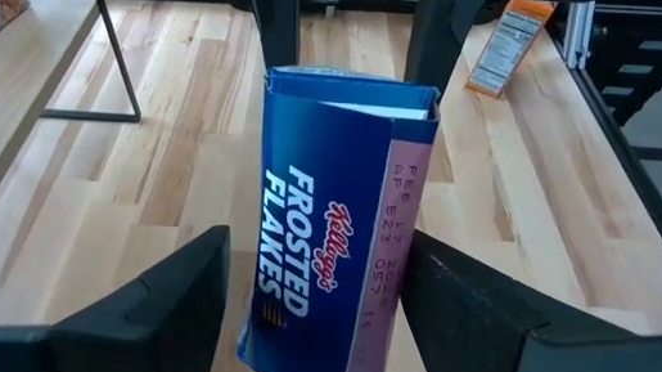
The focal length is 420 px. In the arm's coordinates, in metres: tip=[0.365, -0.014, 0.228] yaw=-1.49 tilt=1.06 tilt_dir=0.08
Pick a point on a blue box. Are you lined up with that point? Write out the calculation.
Blue box: pixel (348, 124)
Spot straight below the gripper: (317, 246)
Gap right in the picture ~ 0.003 m
Gap up in the picture ~ 0.004 m
Picture right, in the arm's axes = (cos(yaw), sin(yaw)) = (cos(-1.49), sin(-1.49)) = (0.081, -0.997)
Picture up, in the arm's axes = (-sin(yaw), cos(yaw)) = (0.997, 0.081)
Move = gap right * picture right + gap up * picture up = 0.003 * (0.081, -0.997) + 0.004 * (0.997, 0.081) = (0.004, -0.003) m
New position = tip + move = (0.365, -0.014) + (0.004, -0.003) = (0.369, -0.017) m
Distance to move = sqrt(0.004**2 + (-0.003)**2) = 0.005 m
Lined up (within 0.02 m)? 0.005 < 0.02, so yes
